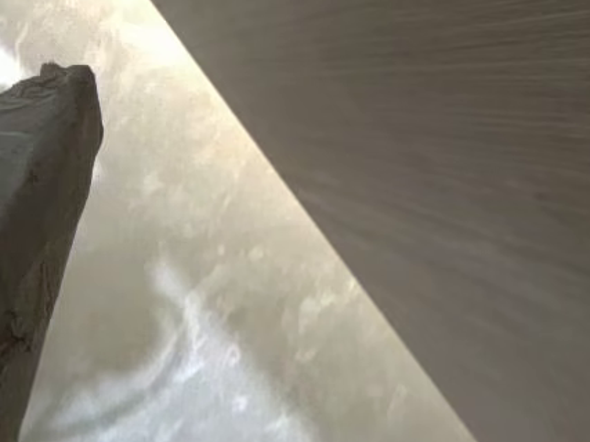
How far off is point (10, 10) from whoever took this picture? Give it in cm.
34.2
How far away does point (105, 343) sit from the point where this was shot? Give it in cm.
38.6
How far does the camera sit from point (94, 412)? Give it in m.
0.389
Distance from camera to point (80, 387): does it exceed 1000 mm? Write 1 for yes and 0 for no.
0
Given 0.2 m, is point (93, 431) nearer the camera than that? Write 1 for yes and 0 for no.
0
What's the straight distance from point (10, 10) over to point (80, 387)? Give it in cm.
15.6
